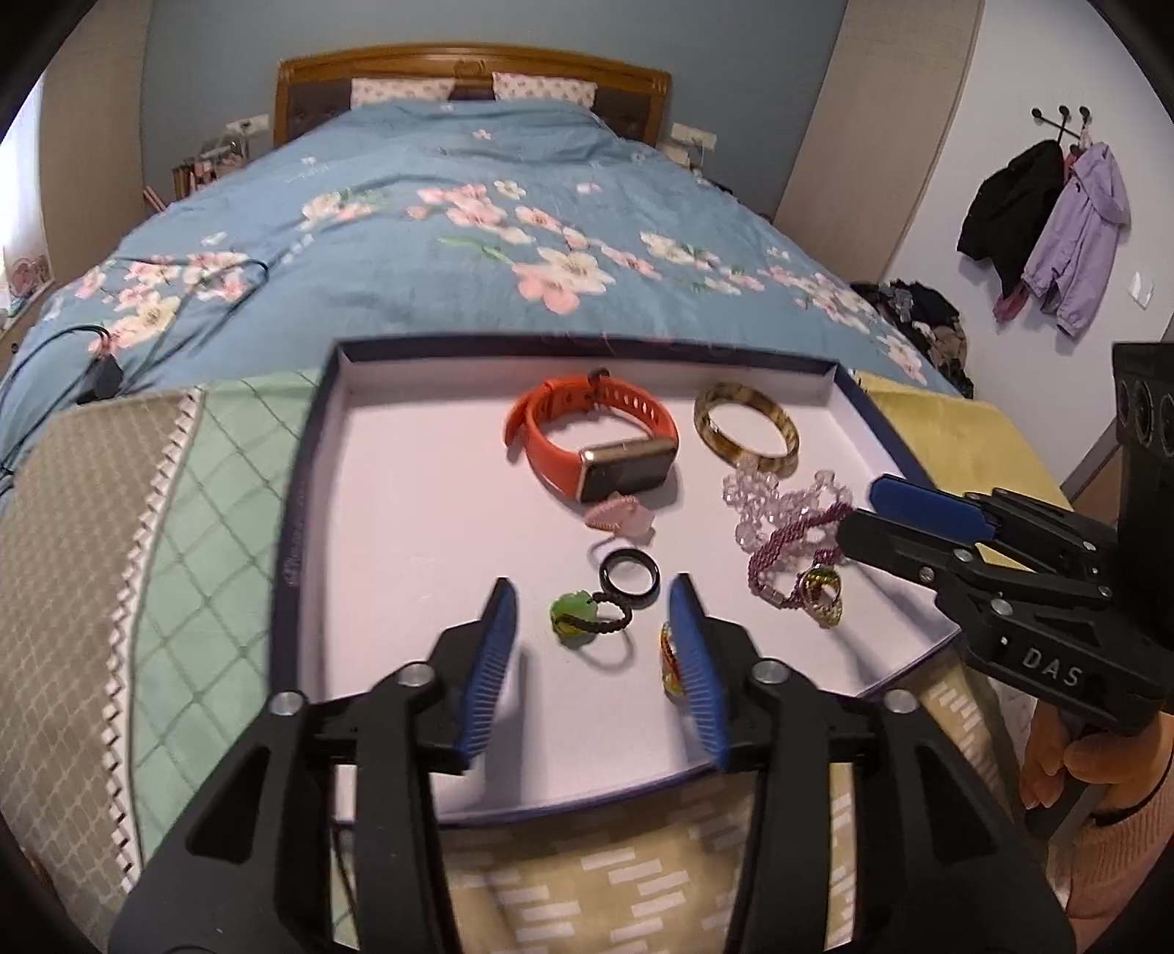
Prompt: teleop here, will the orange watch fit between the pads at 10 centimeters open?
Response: Yes

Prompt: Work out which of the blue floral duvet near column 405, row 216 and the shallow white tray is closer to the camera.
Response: It looks like the shallow white tray is nearer.

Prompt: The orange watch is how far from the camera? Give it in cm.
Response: About 17.5 centimeters.

